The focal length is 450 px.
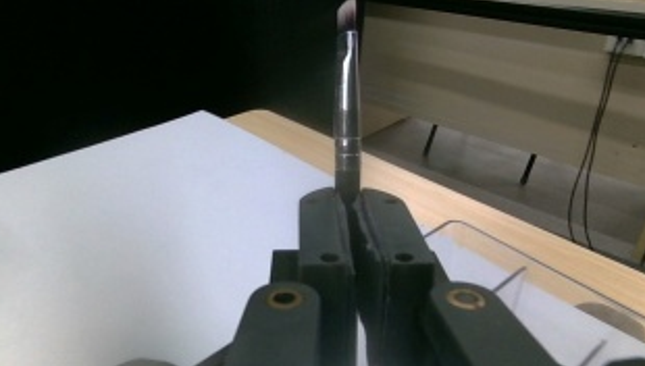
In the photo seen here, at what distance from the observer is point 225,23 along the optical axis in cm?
94.7

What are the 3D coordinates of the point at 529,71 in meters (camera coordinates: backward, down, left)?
(-1.340, -0.322, -0.600)

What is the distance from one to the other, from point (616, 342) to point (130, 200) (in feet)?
1.401

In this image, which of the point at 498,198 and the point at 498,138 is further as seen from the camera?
the point at 498,198

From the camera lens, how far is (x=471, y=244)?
394 millimetres

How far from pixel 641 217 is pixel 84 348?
5.389 ft

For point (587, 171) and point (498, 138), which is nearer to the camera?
point (587, 171)

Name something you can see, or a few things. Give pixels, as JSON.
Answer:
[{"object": "thin dark makeup brush", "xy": [346, 107]}, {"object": "clear plastic organiser box", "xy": [502, 263]}]

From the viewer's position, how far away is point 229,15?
94.8 cm

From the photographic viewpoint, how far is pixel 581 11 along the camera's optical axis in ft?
2.877

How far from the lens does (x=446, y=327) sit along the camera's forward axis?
0.064m

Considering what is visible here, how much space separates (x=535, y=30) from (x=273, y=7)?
0.747m

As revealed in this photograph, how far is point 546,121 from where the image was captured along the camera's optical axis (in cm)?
136.3

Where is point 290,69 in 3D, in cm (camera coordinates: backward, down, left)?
(-114.3, -28.4, 8.2)

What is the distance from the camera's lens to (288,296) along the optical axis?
70mm

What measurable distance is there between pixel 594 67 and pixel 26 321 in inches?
53.49

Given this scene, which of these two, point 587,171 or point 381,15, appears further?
point 381,15

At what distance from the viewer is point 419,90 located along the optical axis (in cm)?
164.0
